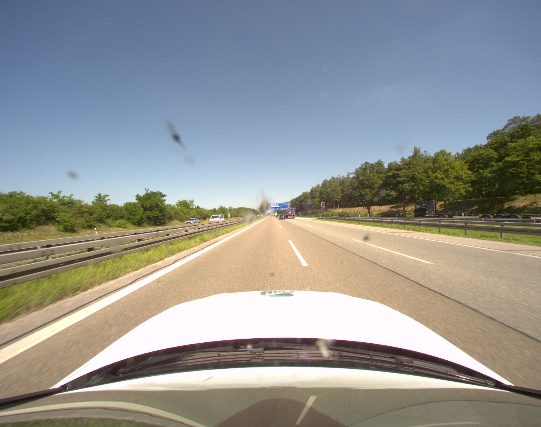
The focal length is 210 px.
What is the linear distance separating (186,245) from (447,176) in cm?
4706

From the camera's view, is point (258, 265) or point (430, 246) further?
point (430, 246)

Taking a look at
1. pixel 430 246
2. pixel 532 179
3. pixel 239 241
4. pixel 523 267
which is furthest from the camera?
pixel 532 179

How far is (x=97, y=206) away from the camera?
131ft

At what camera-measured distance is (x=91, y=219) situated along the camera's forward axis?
3669 cm

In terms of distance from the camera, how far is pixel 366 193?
58.5 metres

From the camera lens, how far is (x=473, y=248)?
8.11m

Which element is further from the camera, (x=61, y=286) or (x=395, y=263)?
(x=395, y=263)

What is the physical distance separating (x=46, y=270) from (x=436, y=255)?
34.5ft

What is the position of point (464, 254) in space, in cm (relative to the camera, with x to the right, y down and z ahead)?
(684, 142, 712)

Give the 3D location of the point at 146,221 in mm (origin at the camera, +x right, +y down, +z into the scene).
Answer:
(-30894, 1859, 51852)

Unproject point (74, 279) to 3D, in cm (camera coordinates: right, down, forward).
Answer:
(-410, 136, 439)

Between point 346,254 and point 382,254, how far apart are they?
130 cm

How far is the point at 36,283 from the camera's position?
4291 millimetres

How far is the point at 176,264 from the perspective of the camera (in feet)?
21.3

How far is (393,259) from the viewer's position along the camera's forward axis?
6485 millimetres

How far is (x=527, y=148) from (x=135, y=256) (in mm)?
47823

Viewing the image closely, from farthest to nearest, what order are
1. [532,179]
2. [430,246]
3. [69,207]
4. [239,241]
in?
1. [69,207]
2. [532,179]
3. [239,241]
4. [430,246]

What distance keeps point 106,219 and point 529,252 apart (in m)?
51.3

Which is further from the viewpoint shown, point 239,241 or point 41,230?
point 41,230

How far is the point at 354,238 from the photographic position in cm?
1201

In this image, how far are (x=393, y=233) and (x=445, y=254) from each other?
747 cm

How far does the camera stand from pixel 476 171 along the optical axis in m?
39.7
